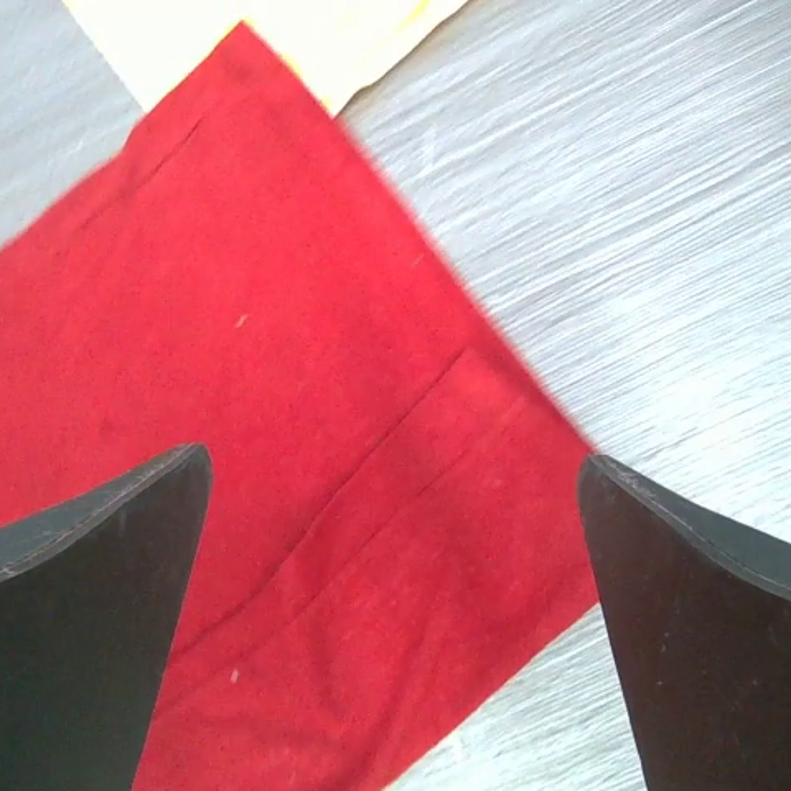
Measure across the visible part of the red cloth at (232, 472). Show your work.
Actual size: about 37.4 cm
Edge pixels: (19, 237), (458, 722)
Size in pixels = sqrt((458 - 19)^2 + (722 - 237)^2) = 654 px
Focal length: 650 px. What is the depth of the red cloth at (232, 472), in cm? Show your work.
Distance = focal length * actual size / size in pixels = 650 * 37.4 / 654 = 37.2 cm
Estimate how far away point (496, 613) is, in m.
0.311
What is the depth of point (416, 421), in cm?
33.3
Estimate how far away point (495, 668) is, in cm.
30.7
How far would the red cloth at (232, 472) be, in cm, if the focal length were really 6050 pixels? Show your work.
Distance = focal length * actual size / size in pixels = 6050 * 37.4 / 654 = 346.0 cm
